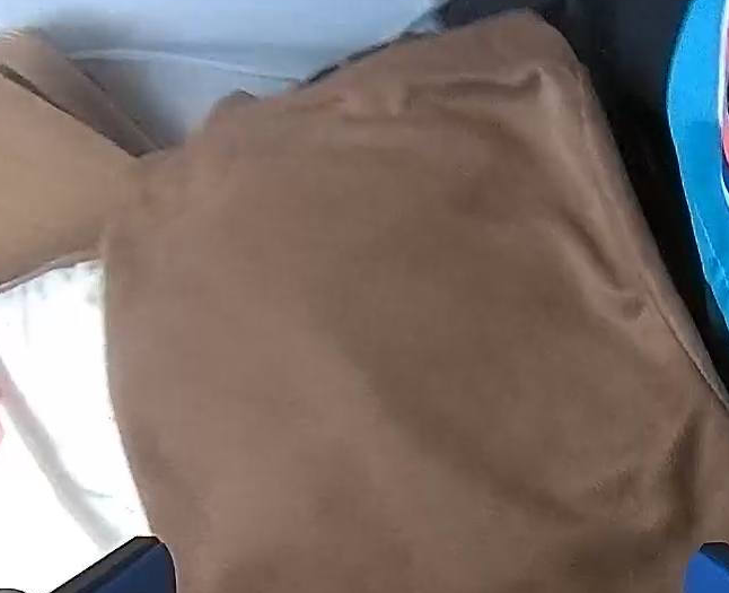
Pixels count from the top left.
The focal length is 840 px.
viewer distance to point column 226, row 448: 15.0 inches
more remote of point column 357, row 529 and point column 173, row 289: Point column 173, row 289
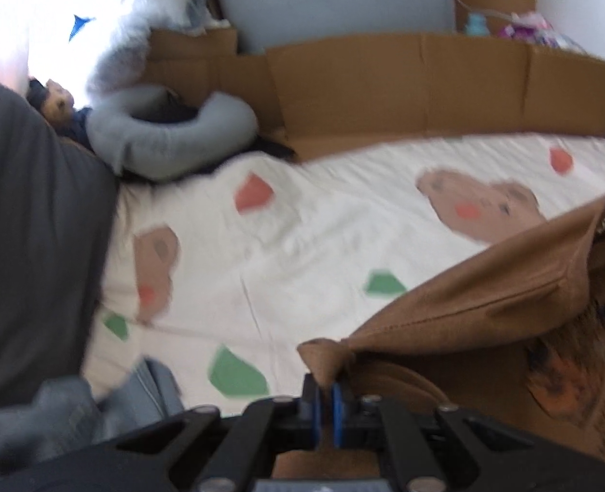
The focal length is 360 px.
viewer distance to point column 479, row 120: 25.5 inches
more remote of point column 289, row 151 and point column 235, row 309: Point column 289, row 151
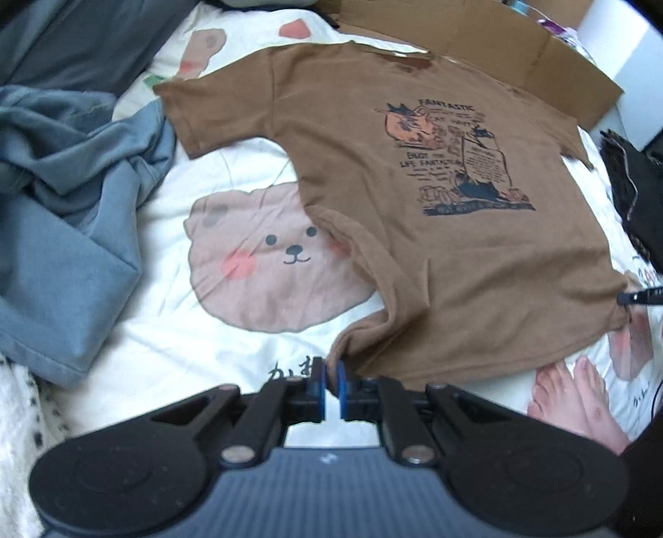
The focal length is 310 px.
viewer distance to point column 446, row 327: 11.1 inches
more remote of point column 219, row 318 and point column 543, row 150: Point column 543, row 150
